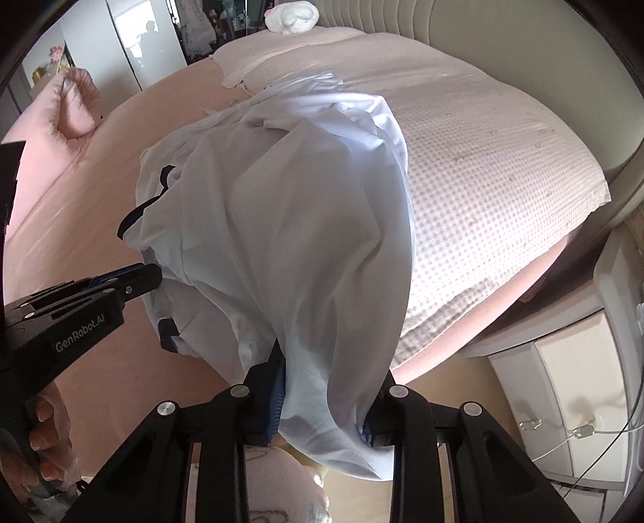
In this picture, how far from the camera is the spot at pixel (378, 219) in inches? 3.9
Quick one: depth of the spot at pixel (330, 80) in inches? 10.4
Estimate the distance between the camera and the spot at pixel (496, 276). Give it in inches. 6.8
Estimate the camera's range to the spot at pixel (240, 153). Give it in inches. 5.3
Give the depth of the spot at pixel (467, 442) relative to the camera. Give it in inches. 2.0
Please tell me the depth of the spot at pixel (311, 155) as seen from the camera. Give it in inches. 4.4
